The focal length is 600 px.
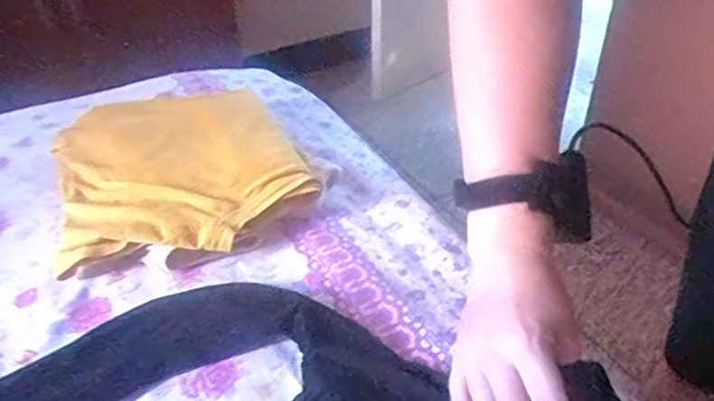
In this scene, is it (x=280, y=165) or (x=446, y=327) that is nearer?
(x=446, y=327)

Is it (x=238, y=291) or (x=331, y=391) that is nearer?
(x=331, y=391)

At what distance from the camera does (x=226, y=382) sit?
51.9 centimetres

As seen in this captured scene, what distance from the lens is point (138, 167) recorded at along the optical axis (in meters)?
0.696

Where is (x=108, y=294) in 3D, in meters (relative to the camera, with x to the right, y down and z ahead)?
(-0.250, 0.095, 0.608)

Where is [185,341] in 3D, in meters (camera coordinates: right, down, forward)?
(-0.154, 0.127, 0.544)

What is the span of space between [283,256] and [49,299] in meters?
0.236

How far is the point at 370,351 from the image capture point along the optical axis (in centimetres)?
53.5

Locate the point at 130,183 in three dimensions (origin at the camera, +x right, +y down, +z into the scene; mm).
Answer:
(-253, -19, 676)

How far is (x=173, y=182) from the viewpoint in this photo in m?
0.671

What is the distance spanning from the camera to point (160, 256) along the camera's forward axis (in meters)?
0.613

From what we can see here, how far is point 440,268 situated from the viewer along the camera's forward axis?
0.640 metres

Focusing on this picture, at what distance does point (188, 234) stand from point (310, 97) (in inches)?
17.38

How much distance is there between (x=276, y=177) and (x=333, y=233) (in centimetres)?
9.1

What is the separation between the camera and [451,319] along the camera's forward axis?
1.879 feet

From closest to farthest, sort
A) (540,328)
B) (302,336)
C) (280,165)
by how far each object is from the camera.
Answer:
(540,328) < (302,336) < (280,165)

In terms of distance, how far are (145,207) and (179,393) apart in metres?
0.213

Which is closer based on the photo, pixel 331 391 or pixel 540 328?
pixel 540 328

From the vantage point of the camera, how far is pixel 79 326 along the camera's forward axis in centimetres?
57.3

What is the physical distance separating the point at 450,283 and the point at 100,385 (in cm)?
33.9

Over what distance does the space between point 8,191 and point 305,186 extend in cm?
40.4

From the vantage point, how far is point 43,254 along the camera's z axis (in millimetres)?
660

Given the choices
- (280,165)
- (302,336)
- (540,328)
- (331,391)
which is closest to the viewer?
(540,328)
